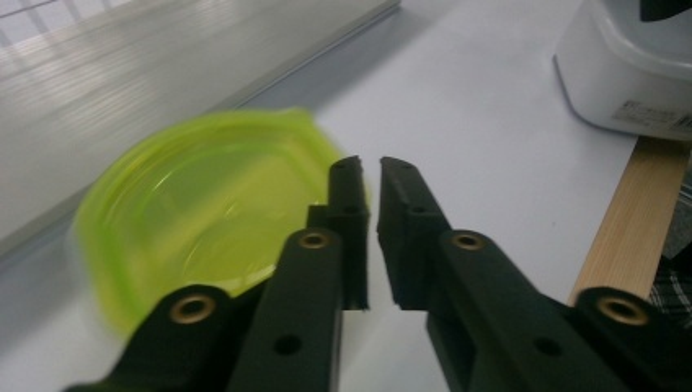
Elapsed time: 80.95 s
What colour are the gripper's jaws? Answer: Black or very dark grey
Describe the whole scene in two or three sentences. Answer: A dark gripper with two jaws reaches over a white surface, with a translucent yellow-green lid-like object beside it on the left. A pale raised panel or bar runs across the upper left. At the upper right is a white plastic container, near a light wooden edge.
Next: the point at (565, 237) or the point at (301, 46), which is closer to the camera? Answer: the point at (565, 237)
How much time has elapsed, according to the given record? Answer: 80.95 s
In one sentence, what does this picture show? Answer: It shows a close-up robot gripper view of a white work surface with a yellow-green plastic item and a white container on it.
Looking at this photo, what's the depth of the wooden strip located at (629, 229)? Roughly is fine. Answer: 25 cm
